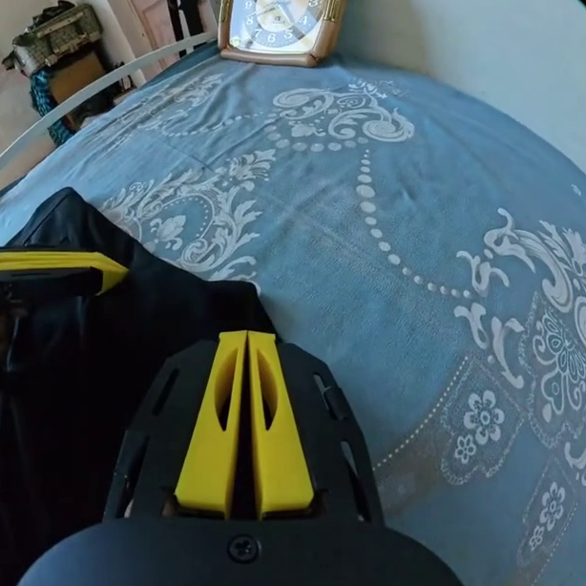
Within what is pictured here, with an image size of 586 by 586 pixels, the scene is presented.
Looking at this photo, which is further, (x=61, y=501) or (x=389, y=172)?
(x=389, y=172)

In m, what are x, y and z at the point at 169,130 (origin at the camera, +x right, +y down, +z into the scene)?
(-0.214, -0.317, 0.429)

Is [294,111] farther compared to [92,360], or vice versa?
[294,111]

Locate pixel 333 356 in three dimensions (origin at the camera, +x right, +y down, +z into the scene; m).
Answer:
(0.032, 0.047, 0.201)

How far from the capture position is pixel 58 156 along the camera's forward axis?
19.57 inches

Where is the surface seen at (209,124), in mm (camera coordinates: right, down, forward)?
(-131, -302, 416)

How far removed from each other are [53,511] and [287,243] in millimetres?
343

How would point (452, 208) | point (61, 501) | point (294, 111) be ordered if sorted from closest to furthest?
1. point (61, 501)
2. point (452, 208)
3. point (294, 111)

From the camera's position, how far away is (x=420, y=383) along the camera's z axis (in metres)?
0.187

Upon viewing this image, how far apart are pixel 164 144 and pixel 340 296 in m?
0.403

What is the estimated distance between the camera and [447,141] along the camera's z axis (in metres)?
0.350

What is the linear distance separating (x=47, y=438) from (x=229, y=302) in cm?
22.1

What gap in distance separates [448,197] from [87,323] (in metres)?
0.412

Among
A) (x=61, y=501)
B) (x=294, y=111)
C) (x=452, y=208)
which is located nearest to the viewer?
(x=61, y=501)

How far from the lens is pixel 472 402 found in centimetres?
17.6

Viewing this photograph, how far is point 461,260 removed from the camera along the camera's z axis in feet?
0.795

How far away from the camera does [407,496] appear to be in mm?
145

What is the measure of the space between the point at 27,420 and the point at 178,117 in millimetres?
566

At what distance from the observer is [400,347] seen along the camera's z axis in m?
0.202

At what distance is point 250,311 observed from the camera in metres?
0.212

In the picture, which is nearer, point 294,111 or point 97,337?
point 97,337

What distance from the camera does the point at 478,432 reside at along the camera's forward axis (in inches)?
6.43

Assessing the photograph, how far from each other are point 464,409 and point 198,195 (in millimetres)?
351
